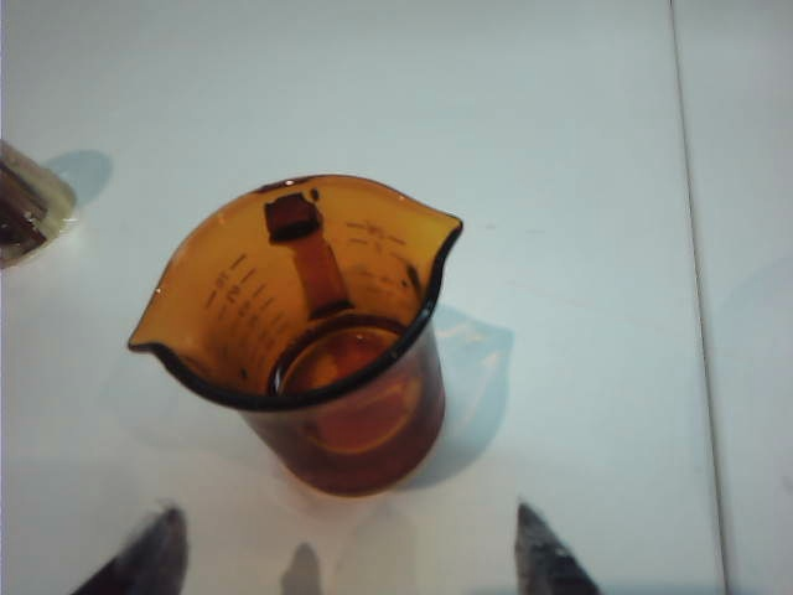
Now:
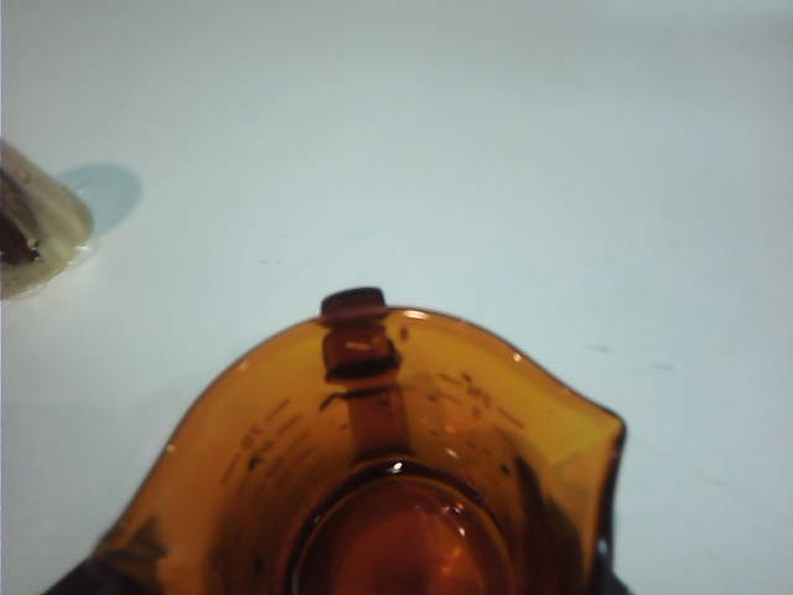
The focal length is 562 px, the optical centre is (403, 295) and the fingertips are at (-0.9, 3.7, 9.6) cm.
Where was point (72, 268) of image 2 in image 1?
[63, 235]
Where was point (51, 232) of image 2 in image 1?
[42, 207]
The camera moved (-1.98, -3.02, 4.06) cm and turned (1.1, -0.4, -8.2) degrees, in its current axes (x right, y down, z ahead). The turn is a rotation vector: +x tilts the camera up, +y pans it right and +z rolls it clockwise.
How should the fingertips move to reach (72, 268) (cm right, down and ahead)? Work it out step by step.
Match in image 1: (63, 235)
Lens distortion: small
Corrected for the turn = (63, 235) rotated by (-1.1, 0.4, 8.2) degrees = (80, 199)
Disparity in y = 199 - 268 = -69 px
Pixels from centre = 199 - 295 = -96 px
Depth = (focal length * move down - pixels from centre * move ahead) / disparity = (562 * (-3.02) - (-96) * 4.06) / (-69) = (-1697.24 - (-389.76)) / (-69) = -1307.48 / (-69) = 18.9 cm
Right of the camera = (x - centre x) * depth / focal length = (72 - 403) * 18.9 / 562 = -11.1 cm
Down from the camera = (y - centre y) * depth / focal length = (268 - 295) * 18.9 / 562 = -0.9 cm
Offset = (right, down, depth) - fingertips = (-11.1, -0.9, 18.9) - (-0.9, 3.7, 9.6) = (-10.2, -4.6, 9.3) cm
Between the fingers? no
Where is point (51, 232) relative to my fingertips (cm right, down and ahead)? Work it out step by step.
Match in image 1: (42, 207)
Lens distortion: small
Corrected for the turn = (42, 207) rotated by (-1.1, 0.4, 8.2) degrees = (64, 169)
Disparity in y = 169 - 232 = -63 px
Pixels from centre = 169 - 295 = -126 px
Depth = (focal length * move down - pixels from centre * move ahead) / disparity = (562 * (-3.02) - (-126) * 4.06) / (-63) = (-1697.24 - (-511.56)) / (-63) = -1185.68 / (-63) = 18.8 cm
Right of the camera = (x - centre x) * depth / focal length = (51 - 403) * 18.8 / 562 = -11.8 cm
Down from the camera = (y - centre y) * depth / focal length = (232 - 295) * 18.8 / 562 = -2.1 cm
Offset = (right, down, depth) - fingertips = (-11.8, -2.1, 18.8) - (-0.9, 3.7, 9.6) = (-10.9, -5.8, 9.2) cm
Between the fingers? no
